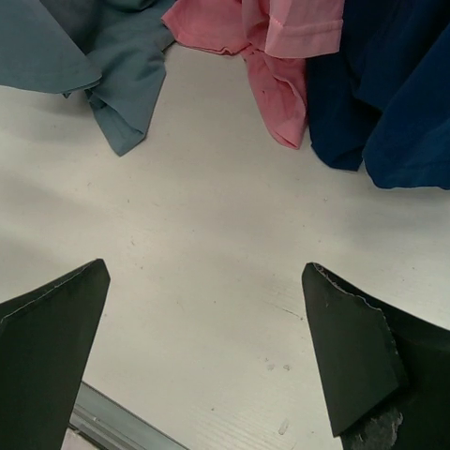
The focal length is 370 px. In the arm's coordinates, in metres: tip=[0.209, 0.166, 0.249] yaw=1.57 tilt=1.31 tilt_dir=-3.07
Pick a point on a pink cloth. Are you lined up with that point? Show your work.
Pink cloth: at (274, 33)
Spot straight below the gripper: (267, 342)
Gap right in the picture ≈ 0.033 m
Gap up in the picture ≈ 0.205 m
Picture right, in the arm's axes = (cos(yaw), sin(yaw)) = (cos(1.57), sin(1.57)) = (0.001, 1.000)
Picture up, in the arm's axes = (-sin(yaw), cos(yaw)) = (-1.000, 0.001)
Move = gap right × picture right + gap up × picture up = 0.033 × (0.001, 1.000) + 0.205 × (-1.000, 0.001) = (-0.205, 0.033) m
New position = tip + move = (0.209, 0.166) + (-0.205, 0.033) = (0.004, 0.199) m
Distance to move = √((-0.205)² + 0.033²) = 0.208 m
Lined up (within 0.02 m)? 0.208 ≥ 0.02, so no
